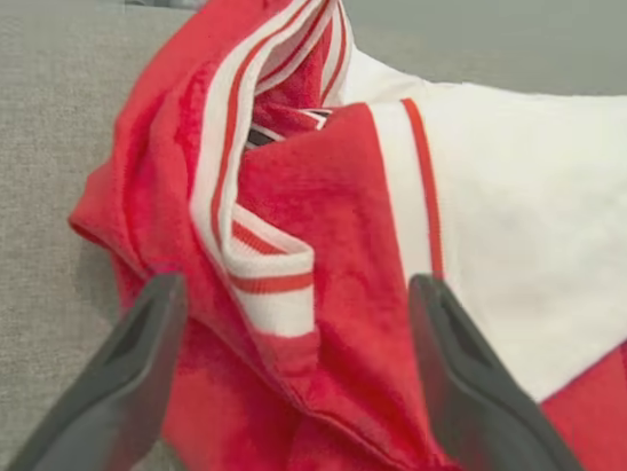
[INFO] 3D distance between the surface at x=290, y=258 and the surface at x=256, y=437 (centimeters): 4.4
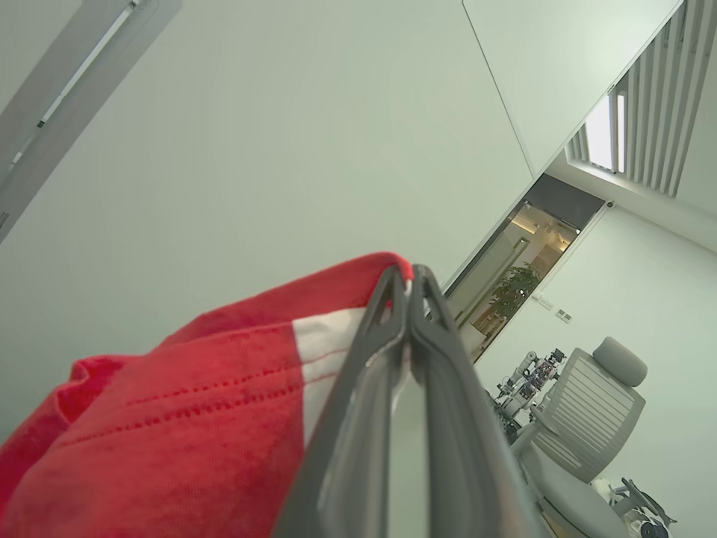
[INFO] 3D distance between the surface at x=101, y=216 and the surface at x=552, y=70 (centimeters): 97.0
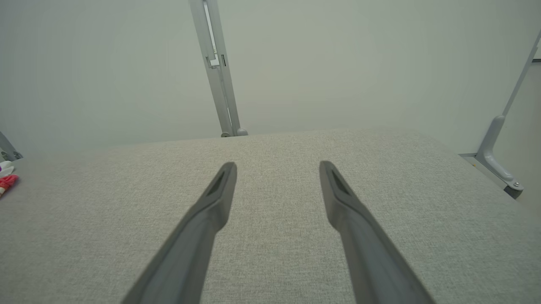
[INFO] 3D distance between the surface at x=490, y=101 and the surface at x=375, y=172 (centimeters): 74.5
